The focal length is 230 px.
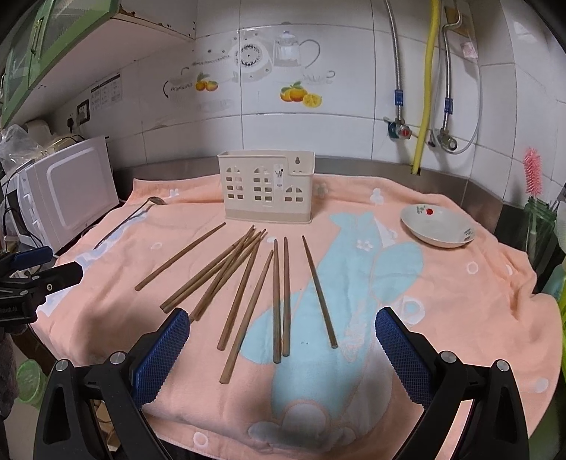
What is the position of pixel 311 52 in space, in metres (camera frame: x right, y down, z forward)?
(0.069, -0.429, 0.426)

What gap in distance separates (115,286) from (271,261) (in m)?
0.273

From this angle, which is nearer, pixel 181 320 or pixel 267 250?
pixel 181 320

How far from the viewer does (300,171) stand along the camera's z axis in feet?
1.575

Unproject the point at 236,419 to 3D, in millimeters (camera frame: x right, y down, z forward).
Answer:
(-43, 173, 154)

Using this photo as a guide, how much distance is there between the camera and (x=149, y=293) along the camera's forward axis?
0.295 meters

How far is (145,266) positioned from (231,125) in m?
0.402

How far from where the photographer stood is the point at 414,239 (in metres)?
0.419

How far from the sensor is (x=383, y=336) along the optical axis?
94 millimetres

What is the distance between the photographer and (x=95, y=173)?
492 mm

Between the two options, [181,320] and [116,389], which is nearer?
[116,389]

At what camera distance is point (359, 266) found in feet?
1.153

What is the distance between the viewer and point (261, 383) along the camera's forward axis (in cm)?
19.0

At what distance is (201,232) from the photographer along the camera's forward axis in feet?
1.470

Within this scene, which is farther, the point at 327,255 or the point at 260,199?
the point at 260,199

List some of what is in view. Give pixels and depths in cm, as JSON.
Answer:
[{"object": "spoon", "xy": [132, 216], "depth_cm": 50.1}, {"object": "chopsticks", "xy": [286, 297], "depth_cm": 29.3}, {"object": "holder", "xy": [268, 186], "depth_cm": 44.9}]

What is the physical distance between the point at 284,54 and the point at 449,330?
0.631 metres

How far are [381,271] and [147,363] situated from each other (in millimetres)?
343
